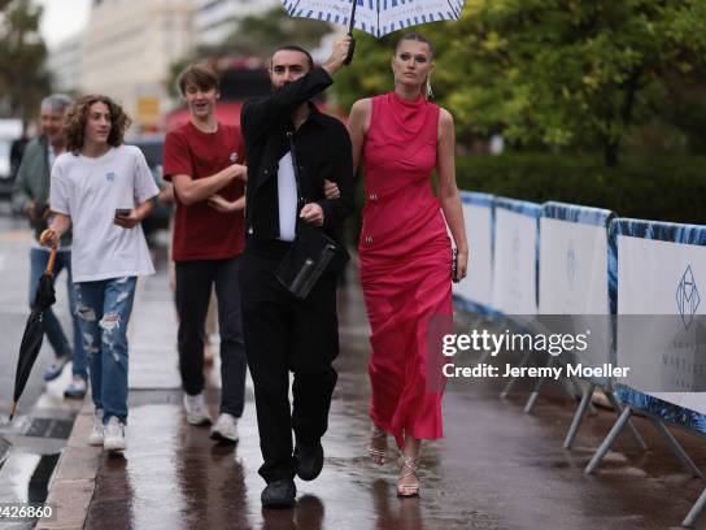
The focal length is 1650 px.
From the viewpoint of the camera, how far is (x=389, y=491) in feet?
23.8

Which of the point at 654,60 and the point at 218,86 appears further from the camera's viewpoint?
the point at 654,60

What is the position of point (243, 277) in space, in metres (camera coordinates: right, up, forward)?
(-0.47, -0.05, 6.99)

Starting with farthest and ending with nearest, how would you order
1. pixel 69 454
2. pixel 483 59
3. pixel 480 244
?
pixel 483 59, pixel 480 244, pixel 69 454

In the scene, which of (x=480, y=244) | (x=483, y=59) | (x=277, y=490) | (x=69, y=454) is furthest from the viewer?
(x=483, y=59)

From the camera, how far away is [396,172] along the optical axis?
718 cm

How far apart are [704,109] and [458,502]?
10537mm

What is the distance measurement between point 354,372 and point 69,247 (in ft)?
7.84

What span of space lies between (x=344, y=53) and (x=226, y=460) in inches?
90.8

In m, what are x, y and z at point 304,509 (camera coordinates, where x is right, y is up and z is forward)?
(-0.20, -1.02, 6.87)

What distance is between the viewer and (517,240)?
11.1 meters

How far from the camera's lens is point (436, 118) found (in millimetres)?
7253

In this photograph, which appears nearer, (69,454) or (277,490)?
(277,490)

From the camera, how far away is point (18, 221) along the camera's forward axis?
3670 cm

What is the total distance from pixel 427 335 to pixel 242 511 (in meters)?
1.12

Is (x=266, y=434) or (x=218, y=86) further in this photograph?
(x=218, y=86)

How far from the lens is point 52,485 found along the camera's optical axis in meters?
7.49

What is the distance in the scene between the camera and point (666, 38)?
511 inches

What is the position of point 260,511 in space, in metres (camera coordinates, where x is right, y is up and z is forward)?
(-0.38, -1.02, 6.82)

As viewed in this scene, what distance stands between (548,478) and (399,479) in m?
0.85

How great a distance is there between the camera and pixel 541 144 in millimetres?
21855

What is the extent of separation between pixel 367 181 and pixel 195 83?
1.81m

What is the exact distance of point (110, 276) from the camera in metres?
8.25
